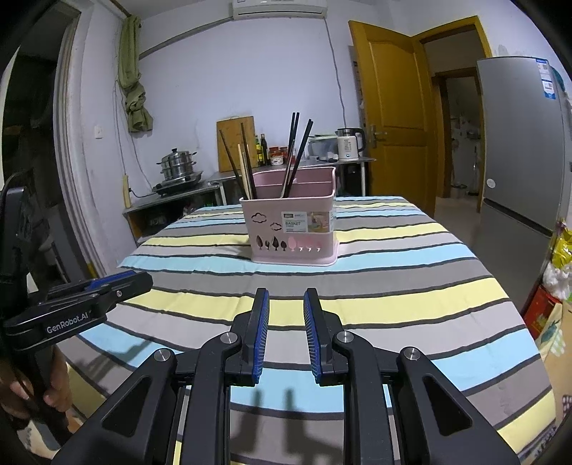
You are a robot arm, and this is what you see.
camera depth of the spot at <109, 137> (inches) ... 41.0
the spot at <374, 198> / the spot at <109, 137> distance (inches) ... 65.4
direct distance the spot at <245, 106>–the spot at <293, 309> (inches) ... 70.1
